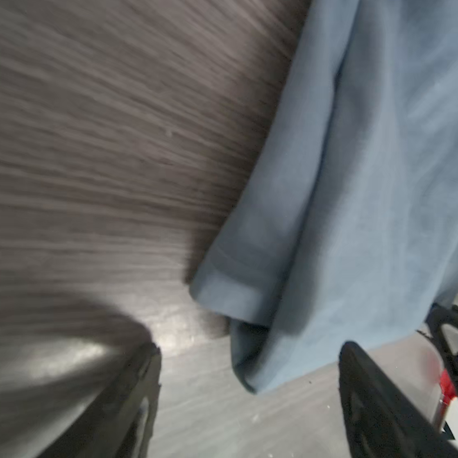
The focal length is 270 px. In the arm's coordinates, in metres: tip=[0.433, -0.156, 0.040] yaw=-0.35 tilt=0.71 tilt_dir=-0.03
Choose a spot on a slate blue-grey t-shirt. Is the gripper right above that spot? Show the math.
Slate blue-grey t-shirt: pixel (375, 159)
Where the gripper would land: (208, 327)
Gap right in the image ≈ 0.053 m
Gap up in the image ≈ 0.063 m
Image right, in the arm's axes = (cos(yaw), sin(yaw)) = (cos(-0.35), sin(-0.35)) = (0.939, -0.343)
Image up, in the arm's axes = (-sin(yaw), cos(yaw)) = (0.343, 0.939)
Move = gap right × image right + gap up × image up = 0.053 × (0.939, -0.343) + 0.063 × (0.343, 0.939) = (0.071, 0.041) m
New position = tip + move = (0.433, -0.156) + (0.071, 0.041) = (0.504, -0.115) m
Length of the move = √(0.071² + 0.041²) = 0.082 m
Lined up (within 0.02 m)? 0.082 ≥ 0.02, so no
